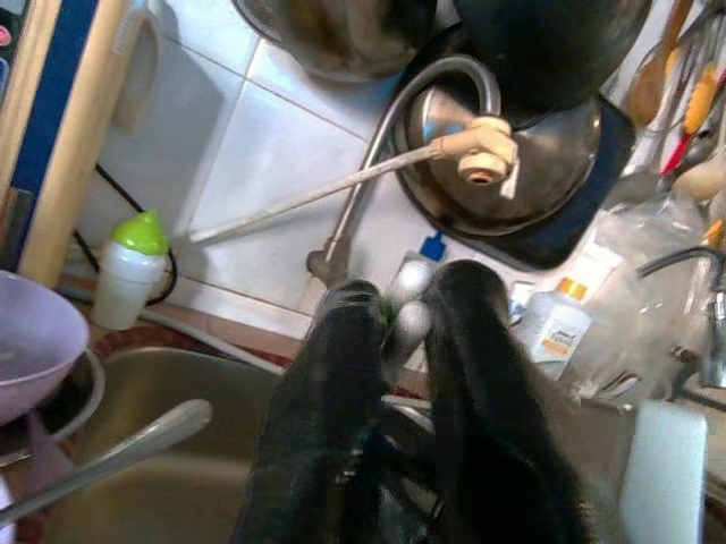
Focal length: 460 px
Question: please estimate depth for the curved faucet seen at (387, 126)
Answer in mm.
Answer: 531 millimetres.

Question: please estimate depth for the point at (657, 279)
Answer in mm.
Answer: 689 millimetres.

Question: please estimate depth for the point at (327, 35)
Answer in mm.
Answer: 415 millimetres.

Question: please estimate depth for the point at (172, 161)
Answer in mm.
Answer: 483 millimetres.

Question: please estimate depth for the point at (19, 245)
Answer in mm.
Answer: 318 millimetres.

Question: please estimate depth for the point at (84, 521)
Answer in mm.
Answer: 386 millimetres.

